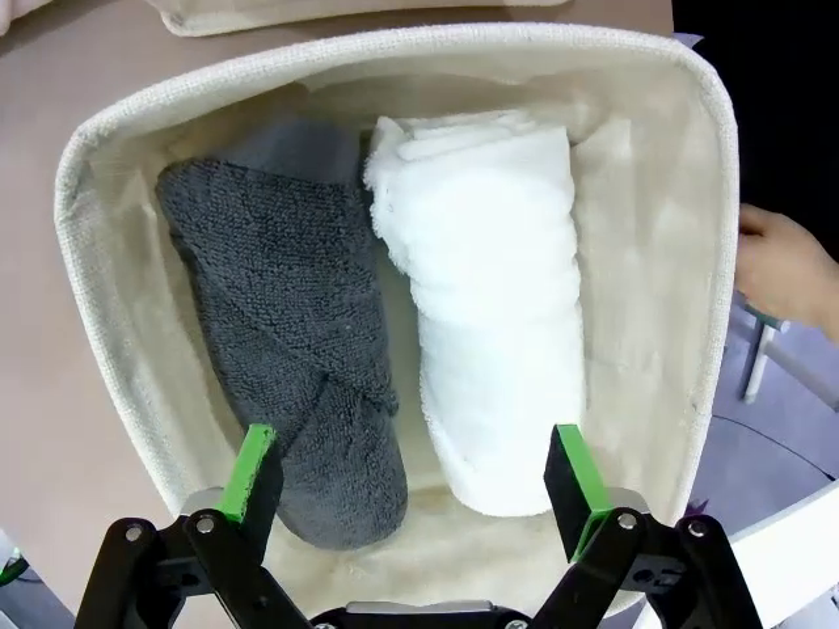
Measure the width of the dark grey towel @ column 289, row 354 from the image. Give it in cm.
Just about 7.4 centimetres.
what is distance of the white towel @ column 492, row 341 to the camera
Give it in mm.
That's 200 millimetres.
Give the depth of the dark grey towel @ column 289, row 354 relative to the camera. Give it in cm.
Approximately 17.9 centimetres.
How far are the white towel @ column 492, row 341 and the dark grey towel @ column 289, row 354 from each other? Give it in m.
I get 0.084 metres.
